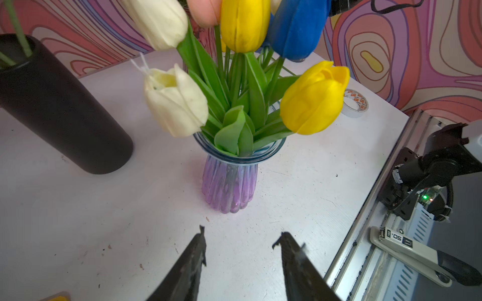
Copying the photo's arrangement of the vase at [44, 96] and the blue tulip at [297, 25] onto a shelf, which side would the blue tulip at [297, 25] occupy, right or left?
Right.
Suppose the frame were flipped horizontally; would the vase then be leftward of the yellow tulip at [312, 101]?
No.
Stretching a string straight from the camera to each, which of the yellow tulip at [312, 101] or the tape roll needs less string?
The yellow tulip.
In a depth map coloured red for near and blue for far, would the vase be redder than the yellow tulip at [312, 101]?
No.
Should a planner that only sees the left half of the picture be able to grasp the tape roll?
No.
